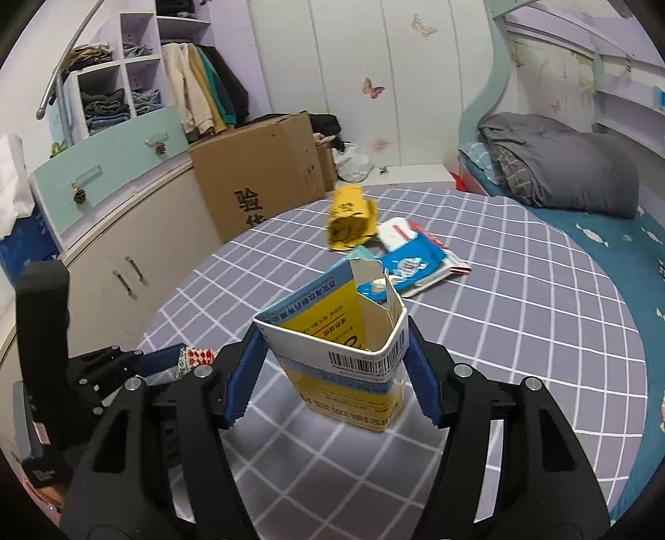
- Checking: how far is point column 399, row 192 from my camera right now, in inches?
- 16.4 inches
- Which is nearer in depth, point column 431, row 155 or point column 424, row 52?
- Point column 424, row 52
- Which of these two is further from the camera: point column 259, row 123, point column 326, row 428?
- Point column 259, row 123
